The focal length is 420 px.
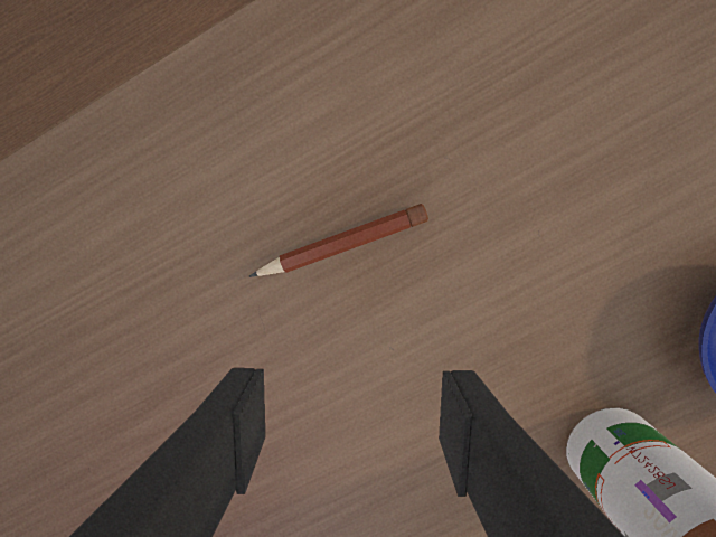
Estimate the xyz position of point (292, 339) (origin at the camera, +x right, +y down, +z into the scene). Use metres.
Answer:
(-0.040, 0.043, 0.253)

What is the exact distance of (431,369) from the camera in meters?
0.26

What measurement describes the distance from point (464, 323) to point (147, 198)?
19.9cm

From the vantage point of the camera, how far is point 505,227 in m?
0.24

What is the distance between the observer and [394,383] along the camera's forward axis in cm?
25.8

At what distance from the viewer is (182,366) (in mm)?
257

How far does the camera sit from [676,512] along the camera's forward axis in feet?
0.59

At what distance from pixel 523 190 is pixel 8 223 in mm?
296

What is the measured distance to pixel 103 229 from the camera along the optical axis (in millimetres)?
242

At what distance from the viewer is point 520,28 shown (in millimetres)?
220

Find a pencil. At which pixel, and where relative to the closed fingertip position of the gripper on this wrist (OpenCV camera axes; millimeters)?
(346, 241), offset (-5, -58, 99)

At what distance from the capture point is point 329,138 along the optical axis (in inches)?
9.11

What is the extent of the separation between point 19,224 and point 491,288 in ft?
0.91

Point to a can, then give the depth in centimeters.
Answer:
[641, 477], 20.3 centimeters

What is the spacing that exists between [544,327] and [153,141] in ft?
0.82

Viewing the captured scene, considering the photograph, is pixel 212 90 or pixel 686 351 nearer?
pixel 212 90

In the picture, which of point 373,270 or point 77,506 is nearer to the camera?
point 373,270

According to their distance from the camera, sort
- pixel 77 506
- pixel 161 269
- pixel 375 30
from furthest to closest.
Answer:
pixel 77 506, pixel 161 269, pixel 375 30

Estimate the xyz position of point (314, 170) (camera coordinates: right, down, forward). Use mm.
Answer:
(-24, -55, 235)
